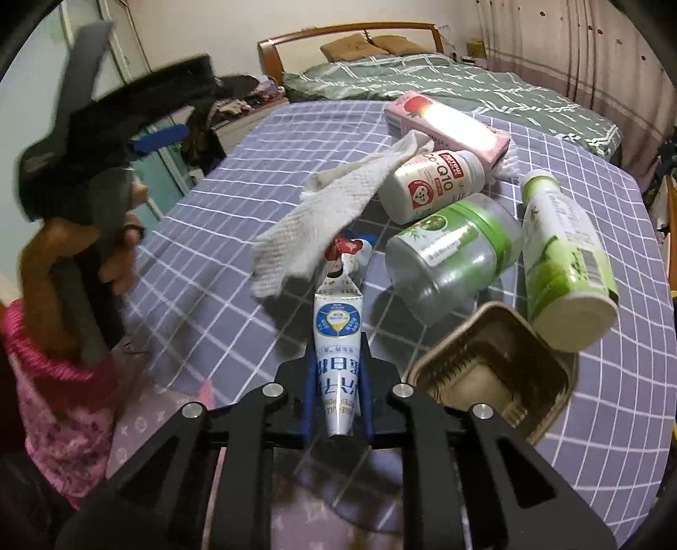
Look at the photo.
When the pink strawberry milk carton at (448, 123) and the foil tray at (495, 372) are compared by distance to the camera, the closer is the foil tray.
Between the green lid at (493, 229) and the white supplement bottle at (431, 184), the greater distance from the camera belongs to the white supplement bottle.
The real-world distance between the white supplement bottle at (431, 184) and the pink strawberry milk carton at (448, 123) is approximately 90 millimeters.
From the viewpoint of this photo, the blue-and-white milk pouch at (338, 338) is 112 millimeters away.
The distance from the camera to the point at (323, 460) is 108 millimeters.
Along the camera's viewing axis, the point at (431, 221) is 129 millimeters out.
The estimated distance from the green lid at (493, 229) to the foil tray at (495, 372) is 79 millimeters.
